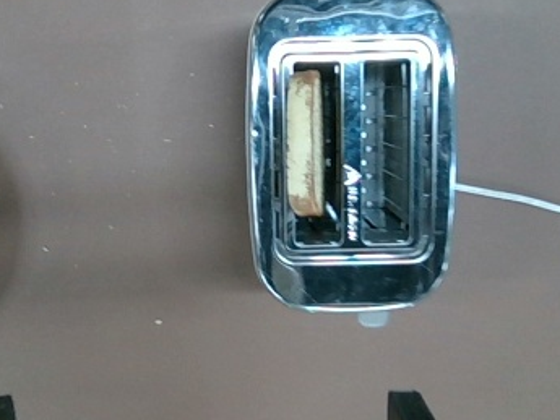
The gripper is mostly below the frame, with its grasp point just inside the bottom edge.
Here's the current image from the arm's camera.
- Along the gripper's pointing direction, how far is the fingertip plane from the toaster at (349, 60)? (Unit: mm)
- Approximately 312 mm
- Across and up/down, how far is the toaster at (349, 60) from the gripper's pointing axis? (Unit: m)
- 0.091 m right, 0.109 m up
